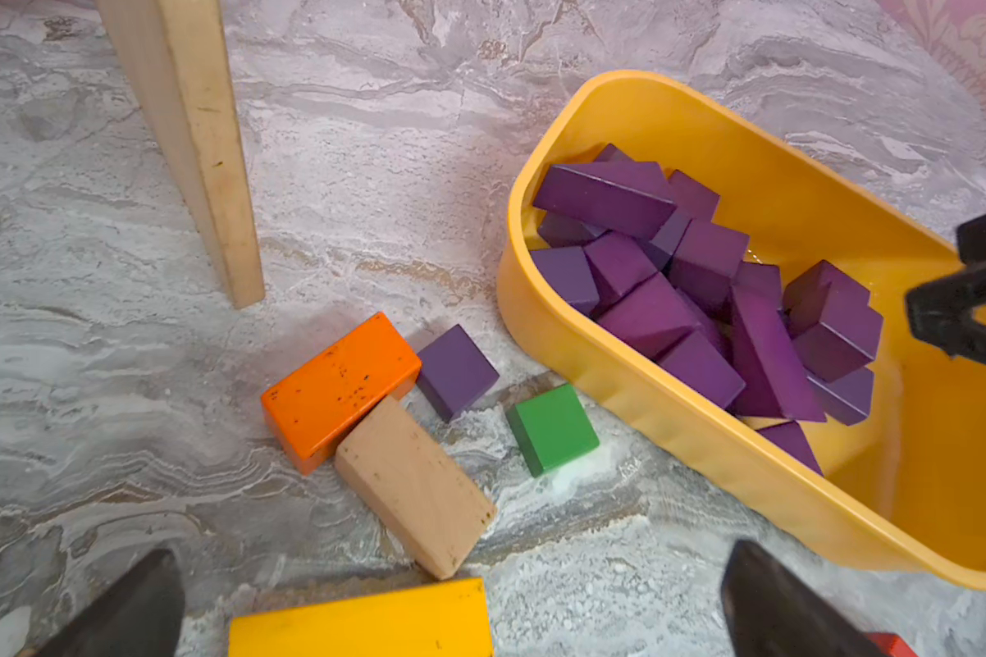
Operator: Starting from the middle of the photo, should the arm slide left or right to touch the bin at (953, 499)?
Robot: right
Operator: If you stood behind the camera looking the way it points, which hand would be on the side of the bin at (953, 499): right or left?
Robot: right
